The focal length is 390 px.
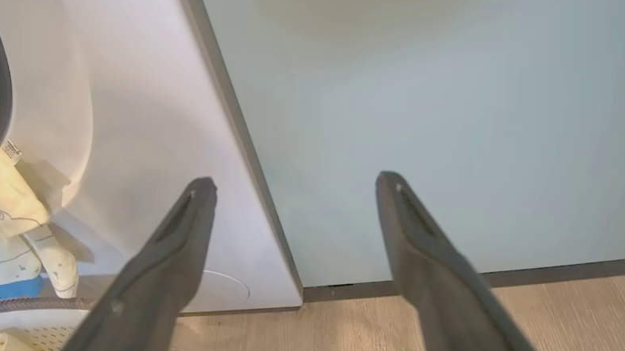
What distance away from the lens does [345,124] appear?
0.28 metres

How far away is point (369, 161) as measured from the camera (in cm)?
30.7

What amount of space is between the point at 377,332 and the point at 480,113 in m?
0.33

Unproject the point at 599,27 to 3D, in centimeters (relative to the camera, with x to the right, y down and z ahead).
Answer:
(17.0, -8.7, 22.5)

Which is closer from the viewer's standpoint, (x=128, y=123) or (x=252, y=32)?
(x=252, y=32)

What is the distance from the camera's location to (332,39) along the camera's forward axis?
227 millimetres

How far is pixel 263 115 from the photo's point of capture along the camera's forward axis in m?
0.27

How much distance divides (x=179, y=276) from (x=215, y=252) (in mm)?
337

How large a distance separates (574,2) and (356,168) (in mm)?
177

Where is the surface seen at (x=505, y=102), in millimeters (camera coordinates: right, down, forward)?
(132, -50, 266)

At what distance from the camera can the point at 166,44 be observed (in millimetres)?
227

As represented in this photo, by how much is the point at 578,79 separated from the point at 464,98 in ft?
0.24

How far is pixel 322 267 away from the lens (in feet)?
1.40

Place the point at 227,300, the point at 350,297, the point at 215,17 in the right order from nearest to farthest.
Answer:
the point at 215,17 < the point at 227,300 < the point at 350,297

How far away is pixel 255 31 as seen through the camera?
0.22 meters

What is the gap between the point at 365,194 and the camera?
33.8cm

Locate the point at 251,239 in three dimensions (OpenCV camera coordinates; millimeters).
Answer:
(-60, 63, 388)

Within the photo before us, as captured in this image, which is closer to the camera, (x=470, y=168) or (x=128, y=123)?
(x=128, y=123)

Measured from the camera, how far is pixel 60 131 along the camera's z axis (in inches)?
11.91

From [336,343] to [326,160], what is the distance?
0.955ft

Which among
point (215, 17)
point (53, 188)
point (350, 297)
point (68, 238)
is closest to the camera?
point (215, 17)

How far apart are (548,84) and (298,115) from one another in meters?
0.17

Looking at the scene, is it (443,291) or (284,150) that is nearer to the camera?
(443,291)
